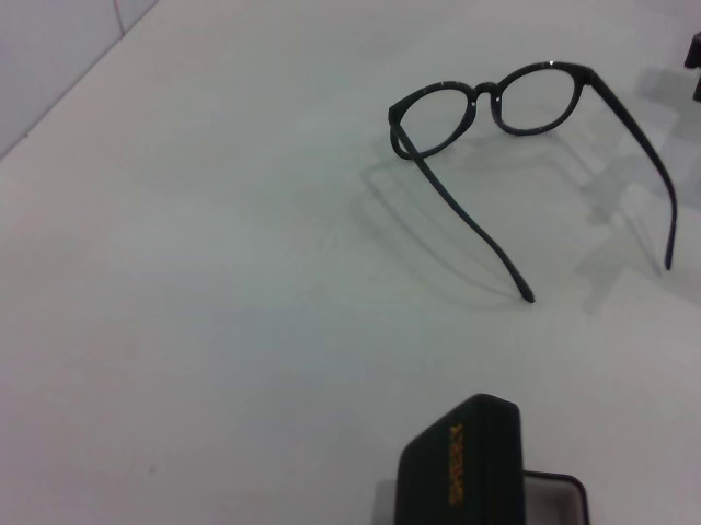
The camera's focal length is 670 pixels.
Prompt: Farther one, pixel (33, 453) or pixel (43, 113)? Format: JSON
Response: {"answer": "pixel (43, 113)"}

Prompt: Tell me how far into the scene pixel (18, 225) sits, measured from the camera. I need it in millimeters. Roughly is fine. Format: JSON
Response: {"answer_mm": 419}

Prompt: Where along the depth axis is pixel (319, 200), counting from the camera? I need it in millimeters. Roughly is fine. Format: JSON
Response: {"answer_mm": 435}

